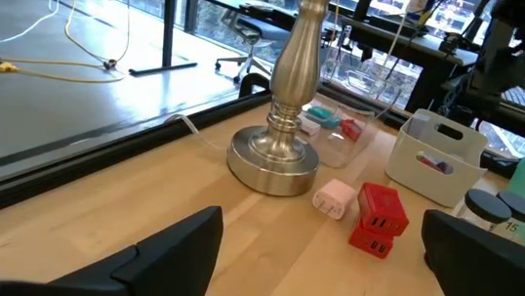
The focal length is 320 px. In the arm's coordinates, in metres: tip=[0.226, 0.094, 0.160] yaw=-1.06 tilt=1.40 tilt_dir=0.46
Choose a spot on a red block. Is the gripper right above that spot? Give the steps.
Red block: pixel (383, 215)
Going straight down, the gripper lands: below the picture
Offset right in the picture ≈ 0.126 m
Offset up in the picture ≈ 0.185 m
Picture right, in the arm's axes = (cos(yaw), sin(yaw)) = (cos(-1.06), sin(-1.06)) = (0.489, -0.872)
Picture up, in the arm's axes = (-sin(yaw), cos(yaw)) = (0.872, 0.489)
Move = offset right × picture right + offset up × picture up = 0.126 × (0.489, -0.872) + 0.185 × (0.872, 0.489) = (0.223, -0.019) m
Target = tip + move = (0.226, 0.094) + (0.223, -0.019) = (0.449, 0.075) m
Distance to move = √(0.223² + (-0.019)²) = 0.224 m
Lined up (within 0.02 m)? 0.224 ≥ 0.02, so no
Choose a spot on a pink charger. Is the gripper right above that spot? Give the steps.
Pink charger: pixel (333, 197)
Going straight down, the gripper lands: below the picture
Offset right in the picture ≈ 0.083 m
Offset up in the picture ≈ 0.236 m
Picture right, in the arm's axes = (cos(yaw), sin(yaw)) = (cos(-1.06), sin(-1.06)) = (0.489, -0.872)
Picture up, in the arm's axes = (-sin(yaw), cos(yaw)) = (0.872, 0.489)
Move = offset right × picture right + offset up × picture up = 0.083 × (0.489, -0.872) + 0.236 × (0.872, 0.489) = (0.246, 0.043) m
Target = tip + move = (0.226, 0.094) + (0.246, 0.043) = (0.472, 0.137) m
Distance to move = √(0.246² + 0.043²) = 0.250 m
Lined up (within 0.02 m)? 0.250 ≥ 0.02, so no
